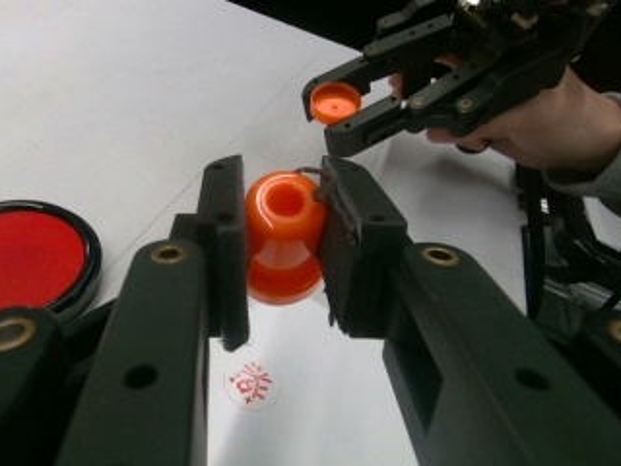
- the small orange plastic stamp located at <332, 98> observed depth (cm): 23
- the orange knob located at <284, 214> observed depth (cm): 10
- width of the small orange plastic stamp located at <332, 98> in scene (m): 0.03
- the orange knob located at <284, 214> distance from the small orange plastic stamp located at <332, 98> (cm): 15
